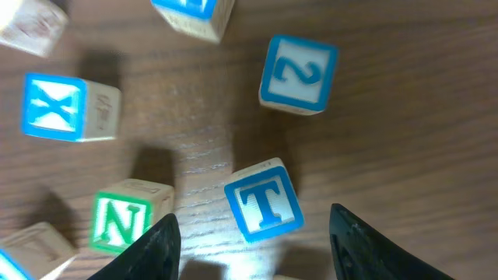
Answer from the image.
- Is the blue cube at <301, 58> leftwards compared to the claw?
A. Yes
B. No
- B
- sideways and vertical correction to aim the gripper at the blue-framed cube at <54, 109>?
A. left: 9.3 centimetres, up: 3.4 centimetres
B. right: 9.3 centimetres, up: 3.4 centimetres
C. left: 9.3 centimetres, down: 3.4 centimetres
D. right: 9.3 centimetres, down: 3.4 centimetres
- A
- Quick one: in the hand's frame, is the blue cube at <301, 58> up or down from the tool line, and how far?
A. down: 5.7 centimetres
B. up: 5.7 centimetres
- B
